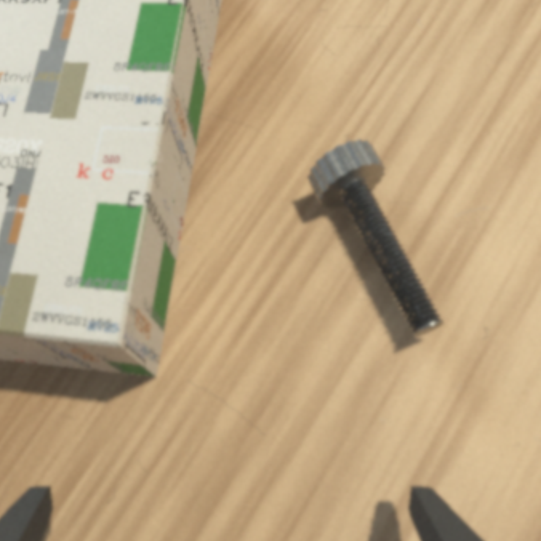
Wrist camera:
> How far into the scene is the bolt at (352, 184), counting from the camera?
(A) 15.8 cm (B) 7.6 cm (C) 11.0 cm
(A)
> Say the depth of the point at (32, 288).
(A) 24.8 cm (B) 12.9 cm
(B)
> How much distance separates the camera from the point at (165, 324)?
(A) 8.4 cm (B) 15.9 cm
(B)
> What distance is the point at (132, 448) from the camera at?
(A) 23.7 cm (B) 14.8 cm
(B)
